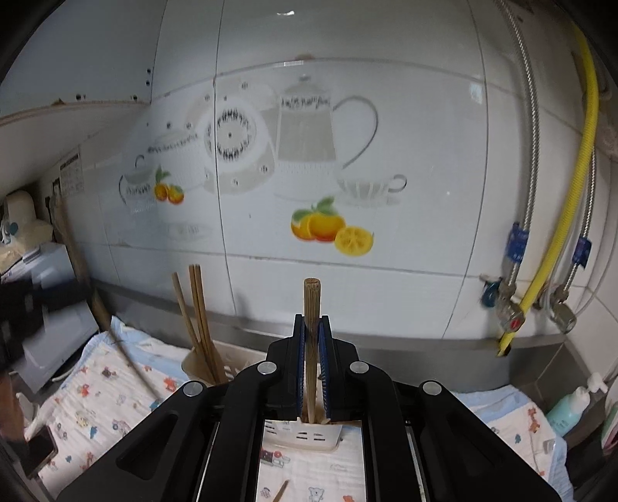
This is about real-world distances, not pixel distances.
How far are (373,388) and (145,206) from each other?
0.409 meters

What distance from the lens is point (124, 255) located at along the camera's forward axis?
385 mm

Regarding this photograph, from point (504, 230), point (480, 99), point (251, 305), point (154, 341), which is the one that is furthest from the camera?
point (154, 341)

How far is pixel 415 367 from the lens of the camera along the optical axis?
31.7cm

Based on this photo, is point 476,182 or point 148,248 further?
point 148,248

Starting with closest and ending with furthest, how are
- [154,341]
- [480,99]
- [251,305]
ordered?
[480,99] < [251,305] < [154,341]

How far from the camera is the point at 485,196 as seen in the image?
0.709 ft

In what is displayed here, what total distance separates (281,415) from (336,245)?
236mm

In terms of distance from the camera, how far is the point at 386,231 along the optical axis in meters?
0.265

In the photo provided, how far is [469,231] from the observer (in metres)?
0.239

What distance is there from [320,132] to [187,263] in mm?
279

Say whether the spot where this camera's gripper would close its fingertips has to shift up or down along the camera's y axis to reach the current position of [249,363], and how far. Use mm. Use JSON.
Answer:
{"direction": "down", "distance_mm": 91}

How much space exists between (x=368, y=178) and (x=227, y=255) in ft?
0.704

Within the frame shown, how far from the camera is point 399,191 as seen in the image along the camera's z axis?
0.793 ft

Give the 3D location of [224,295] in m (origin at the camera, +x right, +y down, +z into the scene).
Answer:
(-0.133, 0.052, 0.360)

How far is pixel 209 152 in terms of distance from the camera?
0.866ft

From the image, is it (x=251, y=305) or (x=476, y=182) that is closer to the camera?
(x=476, y=182)

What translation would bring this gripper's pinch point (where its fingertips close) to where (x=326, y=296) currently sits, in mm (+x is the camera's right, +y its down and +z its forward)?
(23, 9, 191)

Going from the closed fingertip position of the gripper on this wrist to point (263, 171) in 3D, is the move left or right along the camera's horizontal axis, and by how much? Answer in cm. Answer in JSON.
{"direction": "left", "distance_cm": 5.4}

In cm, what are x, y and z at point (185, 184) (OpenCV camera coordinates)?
(-17.2, -11.1, 29.0)

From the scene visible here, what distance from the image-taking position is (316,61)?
0.634ft

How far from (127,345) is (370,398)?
0.579m

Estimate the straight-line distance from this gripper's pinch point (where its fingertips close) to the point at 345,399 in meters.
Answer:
0.063

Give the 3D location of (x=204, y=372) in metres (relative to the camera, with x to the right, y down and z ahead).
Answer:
(-0.134, 0.142, 0.262)

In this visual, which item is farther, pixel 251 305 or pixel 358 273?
pixel 251 305

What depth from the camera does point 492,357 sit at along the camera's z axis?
0.282 meters

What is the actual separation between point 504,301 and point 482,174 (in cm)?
15.6
